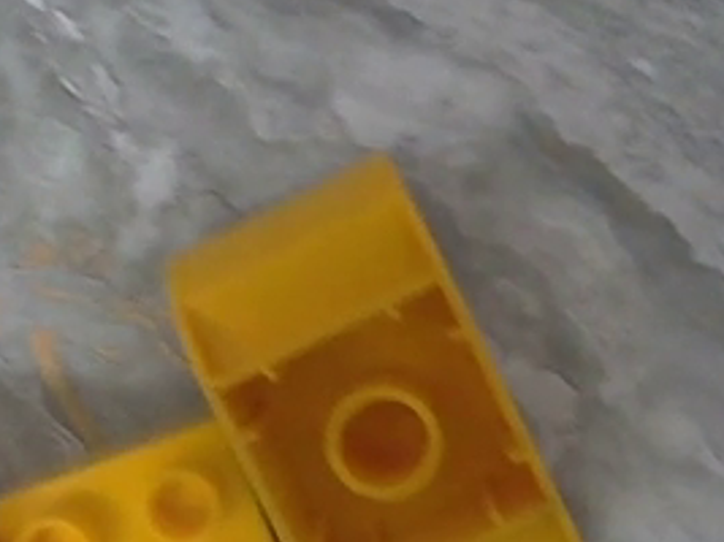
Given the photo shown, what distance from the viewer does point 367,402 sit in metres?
0.127

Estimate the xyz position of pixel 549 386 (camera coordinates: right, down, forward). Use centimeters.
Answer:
(2.6, 1.6, 14.6)

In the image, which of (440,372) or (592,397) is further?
(592,397)

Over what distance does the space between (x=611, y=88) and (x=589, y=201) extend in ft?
0.052

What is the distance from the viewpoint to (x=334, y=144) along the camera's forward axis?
0.475ft

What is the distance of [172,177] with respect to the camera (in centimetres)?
14.5

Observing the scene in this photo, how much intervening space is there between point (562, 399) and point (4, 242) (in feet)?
0.262

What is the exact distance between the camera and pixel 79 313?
0.147 m

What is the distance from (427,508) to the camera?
127 mm

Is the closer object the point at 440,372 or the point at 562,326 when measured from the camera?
the point at 440,372

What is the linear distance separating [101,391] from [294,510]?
0.036 metres

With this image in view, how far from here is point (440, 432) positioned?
0.411 ft

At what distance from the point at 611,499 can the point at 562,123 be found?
53mm

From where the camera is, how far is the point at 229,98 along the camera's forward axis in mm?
145

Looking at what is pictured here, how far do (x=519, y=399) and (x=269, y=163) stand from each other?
47 millimetres

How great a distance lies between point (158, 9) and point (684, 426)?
92mm

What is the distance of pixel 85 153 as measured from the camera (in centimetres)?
14.6

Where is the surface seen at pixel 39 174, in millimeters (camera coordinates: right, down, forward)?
(-44, -13, 146)

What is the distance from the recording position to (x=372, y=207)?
0.127 meters

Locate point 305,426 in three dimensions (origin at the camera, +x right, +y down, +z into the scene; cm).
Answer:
(-0.7, 1.9, 12.8)
